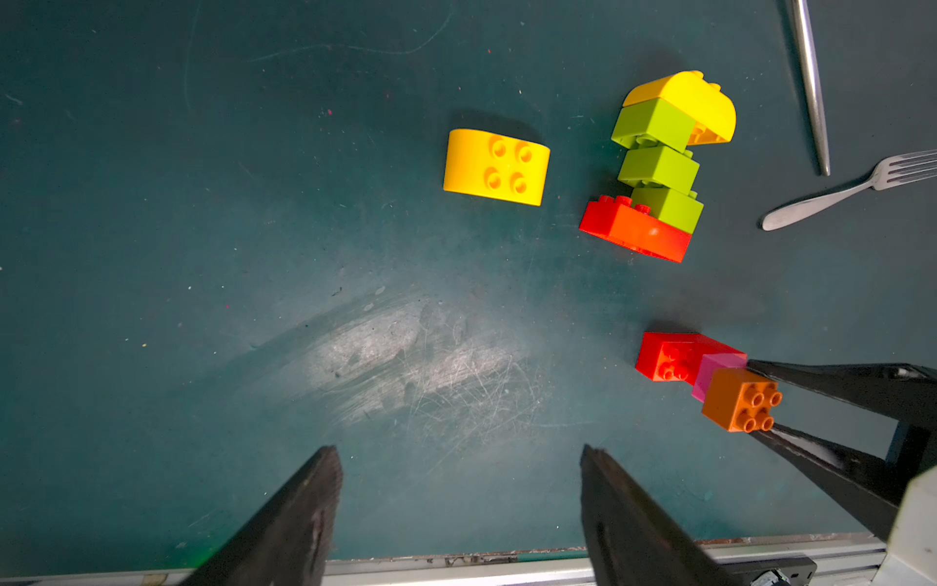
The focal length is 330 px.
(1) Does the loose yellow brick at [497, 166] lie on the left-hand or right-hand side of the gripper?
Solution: right
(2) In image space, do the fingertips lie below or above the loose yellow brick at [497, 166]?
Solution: below
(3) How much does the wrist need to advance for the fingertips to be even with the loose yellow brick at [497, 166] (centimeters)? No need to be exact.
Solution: 13 cm
